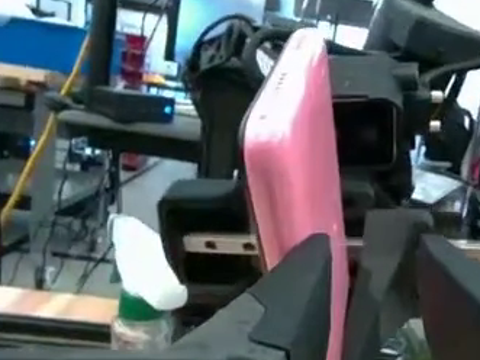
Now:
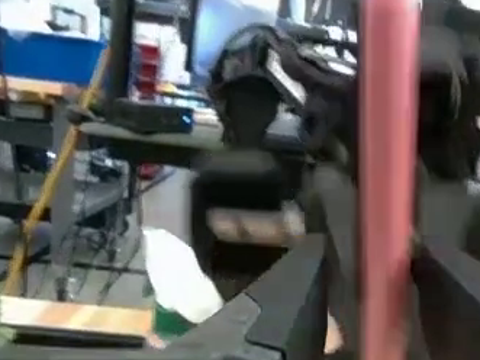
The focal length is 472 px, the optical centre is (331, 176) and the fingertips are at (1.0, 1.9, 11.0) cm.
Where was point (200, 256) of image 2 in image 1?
[171, 255]
